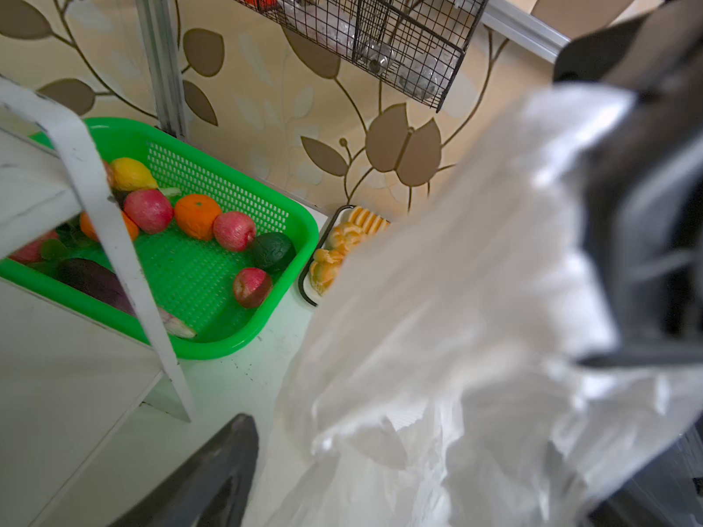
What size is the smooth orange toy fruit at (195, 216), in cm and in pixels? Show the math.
Actual size: about 6.4 cm
Edge pixels: (189, 235), (203, 195)
Size in pixels = sqrt((203 - 189)^2 + (235 - 195)^2) = 42 px
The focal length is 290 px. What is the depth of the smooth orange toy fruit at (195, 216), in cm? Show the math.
Depth = focal length * actual size / size in pixels = 290 * 6.4 / 42 = 44.2 cm
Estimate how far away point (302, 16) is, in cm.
35.5
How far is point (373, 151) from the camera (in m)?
0.590
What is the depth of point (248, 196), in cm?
48.0
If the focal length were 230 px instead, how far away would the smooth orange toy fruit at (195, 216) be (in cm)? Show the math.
Depth = focal length * actual size / size in pixels = 230 * 6.4 / 42 = 35.0 cm
